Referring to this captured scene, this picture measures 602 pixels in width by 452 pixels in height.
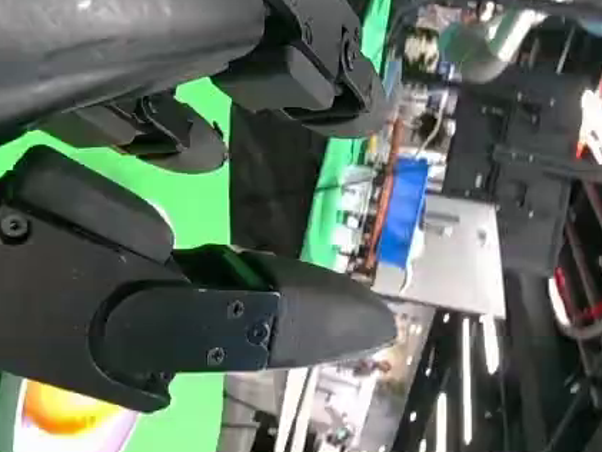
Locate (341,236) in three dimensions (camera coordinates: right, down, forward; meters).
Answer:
(0.087, 0.022, 1.249)

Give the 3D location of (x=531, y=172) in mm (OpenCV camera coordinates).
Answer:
(1013, -240, 2518)

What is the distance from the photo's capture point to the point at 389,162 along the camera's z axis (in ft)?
4.222

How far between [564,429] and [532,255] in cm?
236.1

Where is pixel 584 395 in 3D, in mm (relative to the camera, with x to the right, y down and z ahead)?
(2029, 1219, 4165)

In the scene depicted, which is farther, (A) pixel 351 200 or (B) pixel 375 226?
(B) pixel 375 226

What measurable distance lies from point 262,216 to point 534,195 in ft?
5.646

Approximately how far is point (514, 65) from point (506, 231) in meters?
0.759

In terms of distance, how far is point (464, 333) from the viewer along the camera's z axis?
5.429 m

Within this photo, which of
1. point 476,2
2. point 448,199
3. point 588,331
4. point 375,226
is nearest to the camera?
point 476,2

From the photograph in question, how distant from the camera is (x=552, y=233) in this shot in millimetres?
2504

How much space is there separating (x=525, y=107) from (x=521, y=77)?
139 mm

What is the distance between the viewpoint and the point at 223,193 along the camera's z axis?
25.24 inches

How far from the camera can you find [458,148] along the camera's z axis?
8.701ft

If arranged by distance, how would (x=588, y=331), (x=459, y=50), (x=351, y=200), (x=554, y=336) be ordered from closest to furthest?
(x=351, y=200)
(x=459, y=50)
(x=588, y=331)
(x=554, y=336)

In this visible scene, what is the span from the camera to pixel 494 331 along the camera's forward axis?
17.639ft

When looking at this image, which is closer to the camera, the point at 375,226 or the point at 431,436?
the point at 375,226

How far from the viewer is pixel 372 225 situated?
4.269 ft

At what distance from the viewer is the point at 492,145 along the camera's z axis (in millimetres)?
2603

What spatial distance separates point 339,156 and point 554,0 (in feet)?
1.456

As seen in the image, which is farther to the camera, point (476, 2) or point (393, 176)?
point (393, 176)

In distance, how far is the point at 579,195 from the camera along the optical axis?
16.738ft

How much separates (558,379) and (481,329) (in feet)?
2.915
